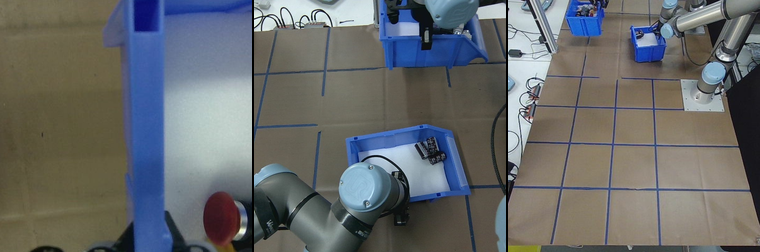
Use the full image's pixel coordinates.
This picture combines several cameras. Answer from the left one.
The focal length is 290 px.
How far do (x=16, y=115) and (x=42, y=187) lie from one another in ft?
0.343

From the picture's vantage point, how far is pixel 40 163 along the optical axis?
0.388m

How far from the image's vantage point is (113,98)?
37.8cm

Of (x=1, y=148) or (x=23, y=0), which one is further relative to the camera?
(x=1, y=148)

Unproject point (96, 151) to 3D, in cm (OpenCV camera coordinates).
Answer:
(-3.9, 3.4, 39.2)

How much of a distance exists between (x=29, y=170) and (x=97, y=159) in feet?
0.298

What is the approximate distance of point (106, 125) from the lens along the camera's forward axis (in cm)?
38.5

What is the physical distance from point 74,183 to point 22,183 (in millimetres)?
69

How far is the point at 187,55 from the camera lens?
0.666 ft

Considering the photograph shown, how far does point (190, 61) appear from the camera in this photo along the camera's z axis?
8.02 inches

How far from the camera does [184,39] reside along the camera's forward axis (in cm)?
20.1

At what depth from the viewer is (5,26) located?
0.345 meters

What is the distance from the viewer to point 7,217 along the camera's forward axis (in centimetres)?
40.2

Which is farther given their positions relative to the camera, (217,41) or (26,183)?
(26,183)

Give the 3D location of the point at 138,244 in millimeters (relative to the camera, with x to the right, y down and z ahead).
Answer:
(5, 46, 114)

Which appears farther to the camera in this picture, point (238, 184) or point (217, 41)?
point (238, 184)

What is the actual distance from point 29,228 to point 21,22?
0.272 meters

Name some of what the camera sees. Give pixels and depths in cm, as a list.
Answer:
- foam (242, 123): 22.0 cm
